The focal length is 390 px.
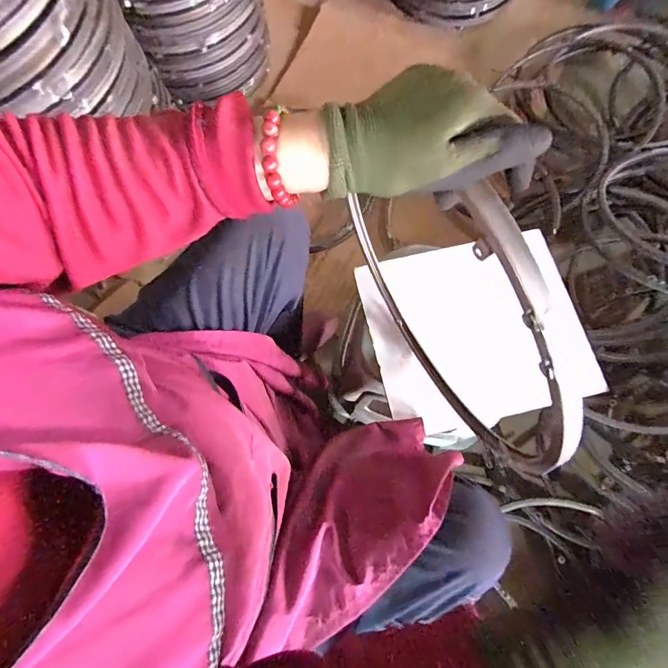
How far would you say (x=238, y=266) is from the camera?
508 millimetres

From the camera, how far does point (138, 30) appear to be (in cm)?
84.1

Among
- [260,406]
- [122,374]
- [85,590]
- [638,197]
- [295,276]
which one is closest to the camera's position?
[85,590]

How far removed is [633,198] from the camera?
0.924 meters

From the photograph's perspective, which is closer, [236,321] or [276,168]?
[276,168]

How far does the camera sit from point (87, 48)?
1.808 feet

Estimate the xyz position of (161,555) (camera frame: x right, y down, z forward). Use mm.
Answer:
(-98, 125, 223)

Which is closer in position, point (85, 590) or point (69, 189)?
point (85, 590)

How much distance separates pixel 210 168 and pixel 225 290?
281 mm

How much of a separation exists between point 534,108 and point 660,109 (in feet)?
1.088

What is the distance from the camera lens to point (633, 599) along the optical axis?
0.186 m

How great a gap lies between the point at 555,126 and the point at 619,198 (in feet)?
0.855

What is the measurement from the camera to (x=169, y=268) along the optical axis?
19.34 inches

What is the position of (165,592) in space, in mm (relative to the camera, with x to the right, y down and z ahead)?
(-92, 141, 215)

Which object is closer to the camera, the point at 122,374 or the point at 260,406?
the point at 122,374

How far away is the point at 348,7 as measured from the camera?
1.156 m

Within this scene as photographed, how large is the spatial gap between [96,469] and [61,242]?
0.157 m

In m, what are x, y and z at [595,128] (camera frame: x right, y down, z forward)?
(0.647, -0.509, 0.973)

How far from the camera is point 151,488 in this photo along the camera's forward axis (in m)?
0.217

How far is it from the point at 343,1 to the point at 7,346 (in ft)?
4.477

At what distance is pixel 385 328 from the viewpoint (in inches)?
24.74

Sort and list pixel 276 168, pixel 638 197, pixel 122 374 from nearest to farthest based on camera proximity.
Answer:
pixel 276 168 < pixel 122 374 < pixel 638 197

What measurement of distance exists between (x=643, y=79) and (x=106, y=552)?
1.514 m
